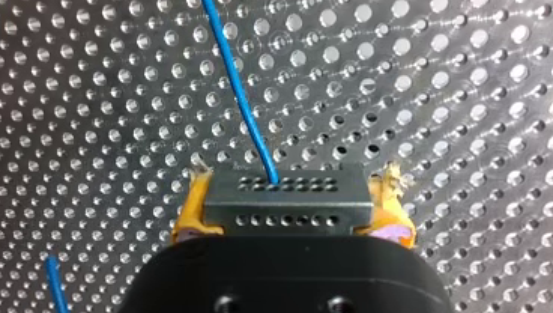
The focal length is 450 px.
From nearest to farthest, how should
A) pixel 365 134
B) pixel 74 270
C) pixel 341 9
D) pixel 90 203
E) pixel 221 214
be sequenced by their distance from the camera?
pixel 221 214
pixel 341 9
pixel 365 134
pixel 90 203
pixel 74 270

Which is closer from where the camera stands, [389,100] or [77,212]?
[389,100]

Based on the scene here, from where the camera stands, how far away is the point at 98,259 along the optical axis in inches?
14.70

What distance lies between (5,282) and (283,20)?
0.351 metres

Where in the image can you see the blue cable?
(232, 74)

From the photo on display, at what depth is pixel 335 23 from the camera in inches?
10.17

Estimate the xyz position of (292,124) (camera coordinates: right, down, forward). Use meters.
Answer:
(0.010, -0.021, 0.287)

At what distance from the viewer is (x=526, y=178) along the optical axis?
0.849 ft

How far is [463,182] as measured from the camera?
0.884 ft

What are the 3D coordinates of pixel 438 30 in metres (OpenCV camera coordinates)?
(0.088, -0.068, 0.245)

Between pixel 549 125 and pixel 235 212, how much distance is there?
0.688 feet

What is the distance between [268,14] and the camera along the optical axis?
0.267 meters

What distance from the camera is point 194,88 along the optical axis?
298 mm

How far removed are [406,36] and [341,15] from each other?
38mm

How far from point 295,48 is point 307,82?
0.021 meters

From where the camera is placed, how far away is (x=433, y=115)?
26.1cm

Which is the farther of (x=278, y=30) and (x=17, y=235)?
(x=17, y=235)

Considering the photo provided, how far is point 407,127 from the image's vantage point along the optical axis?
0.267 metres

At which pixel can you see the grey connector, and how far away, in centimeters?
(287,197), 11.5 centimeters
